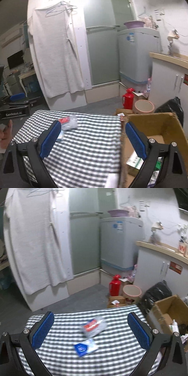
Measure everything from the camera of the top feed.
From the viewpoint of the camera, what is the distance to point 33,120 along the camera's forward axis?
461 mm

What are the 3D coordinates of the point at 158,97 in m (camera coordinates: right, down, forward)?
(0.691, 0.025, 0.771)

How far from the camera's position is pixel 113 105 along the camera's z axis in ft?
4.429

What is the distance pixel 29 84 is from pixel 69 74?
214.0cm

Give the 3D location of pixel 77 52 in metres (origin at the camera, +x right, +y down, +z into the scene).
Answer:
(-0.210, -0.555, 1.082)

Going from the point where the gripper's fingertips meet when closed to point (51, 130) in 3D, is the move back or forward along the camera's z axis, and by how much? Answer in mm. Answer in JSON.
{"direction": "back", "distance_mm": 42}

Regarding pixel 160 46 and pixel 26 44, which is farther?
pixel 26 44

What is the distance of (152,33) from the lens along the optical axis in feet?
2.239

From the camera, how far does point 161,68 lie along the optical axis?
658 mm

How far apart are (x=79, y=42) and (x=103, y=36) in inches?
13.91

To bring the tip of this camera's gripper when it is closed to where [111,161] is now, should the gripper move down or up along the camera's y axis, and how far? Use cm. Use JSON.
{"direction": "down", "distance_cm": 19.0}

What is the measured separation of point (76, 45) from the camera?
3.404 ft

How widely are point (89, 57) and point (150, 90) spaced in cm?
89.3

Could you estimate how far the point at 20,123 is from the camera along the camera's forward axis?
1172 mm

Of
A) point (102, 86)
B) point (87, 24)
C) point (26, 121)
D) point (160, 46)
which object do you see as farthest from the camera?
point (102, 86)

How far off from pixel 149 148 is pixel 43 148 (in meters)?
0.101

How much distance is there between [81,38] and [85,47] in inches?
5.86

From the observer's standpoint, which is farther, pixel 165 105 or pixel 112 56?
pixel 112 56

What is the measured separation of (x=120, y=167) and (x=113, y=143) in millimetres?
104

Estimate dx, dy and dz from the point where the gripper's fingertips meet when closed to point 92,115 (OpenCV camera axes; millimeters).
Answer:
(-9, 73, 333)

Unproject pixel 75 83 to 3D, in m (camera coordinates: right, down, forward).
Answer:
(-0.251, -0.139, 1.210)

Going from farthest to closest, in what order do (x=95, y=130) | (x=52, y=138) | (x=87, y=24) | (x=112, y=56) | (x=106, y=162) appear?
(x=112, y=56)
(x=87, y=24)
(x=95, y=130)
(x=106, y=162)
(x=52, y=138)

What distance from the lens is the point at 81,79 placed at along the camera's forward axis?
1.206 metres

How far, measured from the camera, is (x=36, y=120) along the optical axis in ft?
1.534

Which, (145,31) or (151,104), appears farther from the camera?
(151,104)

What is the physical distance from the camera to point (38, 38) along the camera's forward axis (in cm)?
77.9

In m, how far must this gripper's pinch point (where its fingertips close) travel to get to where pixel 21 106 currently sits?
0.143
